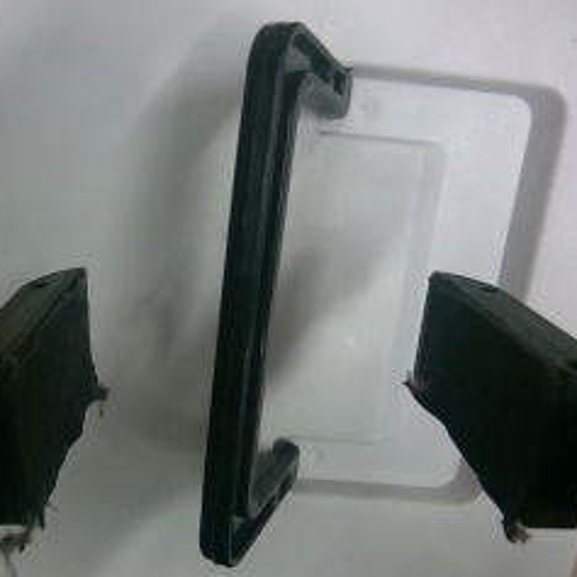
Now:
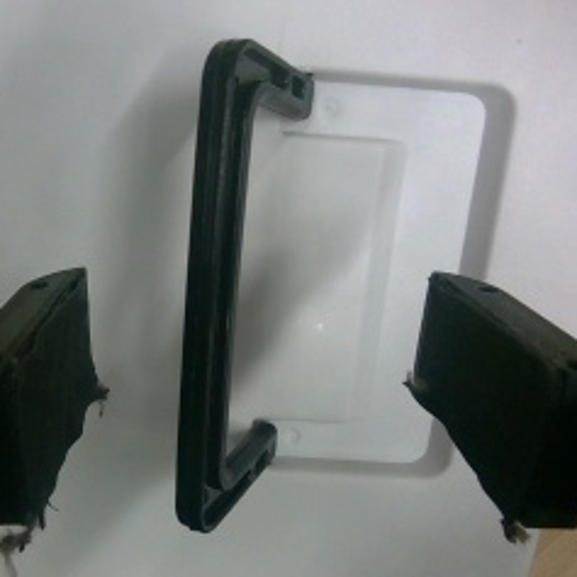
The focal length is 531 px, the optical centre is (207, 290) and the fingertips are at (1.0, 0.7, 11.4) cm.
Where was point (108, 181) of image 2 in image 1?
[126, 177]
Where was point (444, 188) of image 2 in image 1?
[485, 195]
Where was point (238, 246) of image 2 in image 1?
[278, 249]
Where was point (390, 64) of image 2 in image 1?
[434, 61]
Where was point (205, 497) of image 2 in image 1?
[232, 527]
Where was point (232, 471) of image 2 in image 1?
[257, 497]
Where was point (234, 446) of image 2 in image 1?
[257, 469]
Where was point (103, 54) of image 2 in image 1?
[126, 41]
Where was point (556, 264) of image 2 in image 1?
out of view
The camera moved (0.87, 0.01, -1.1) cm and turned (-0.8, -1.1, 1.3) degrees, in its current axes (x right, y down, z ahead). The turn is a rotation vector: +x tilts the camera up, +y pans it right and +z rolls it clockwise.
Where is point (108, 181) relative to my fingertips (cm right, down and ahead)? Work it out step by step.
In image 1: (126, 177)
Lens distortion: small
Without the rotation = (126, 177) rotated by (0.8, 1.1, -1.3) degrees = (134, 171)
Shift in x = 134 - 108 = 26 px
Pixels from centre = 134 - 207 = -73 px
Depth = (focal length * move right - pixels from centre * move ahead) / shift = (531 * 0.87 - (-73) * (-1.1)) / 26 = (461.97 - 80.3) / 26 = 381.67 / 26 = 14.7 cm
Right of the camera = (x - centre x) * depth / focal length = (108 - 207) * 14.7 / 531 = -2.7 cm
Down from the camera = (y - centre y) * depth / focal length = (181 - 290) * 14.7 / 531 = -3.0 cm
From the fingertips = (right, down, depth) - fingertips = (-2.7, -3.0, 14.7) - (1.0, 0.7, 11.4) = (-3.7, -3.7, 3.3) cm
Between the fingers? no
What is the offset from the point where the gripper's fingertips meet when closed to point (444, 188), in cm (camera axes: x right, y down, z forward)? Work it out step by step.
In image 1: (485, 195)
Lens distortion: small
Without the rotation = (485, 195) rotated by (0.8, 1.1, -1.3) degrees = (497, 180)
Shift in x = 497 - 444 = 53 px
Pixels from centre = 497 - 207 = 290 px
Depth = (focal length * move right - pixels from centre * move ahead) / shift = (531 * 0.87 - 290 * (-1.1)) / 53 = (461.97 - (-319)) / 53 = 780.97 / 53 = 14.7 cm
Right of the camera = (x - centre x) * depth / focal length = (444 - 207) * 14.7 / 531 = 6.6 cm
Down from the camera = (y - centre y) * depth / focal length = (188 - 290) * 14.7 / 531 = -2.8 cm
From the fingertips = (right, down, depth) - fingertips = (6.6, -2.8, 14.7) - (1.0, 0.7, 11.4) = (5.6, -3.5, 3.3) cm
Between the fingers? no
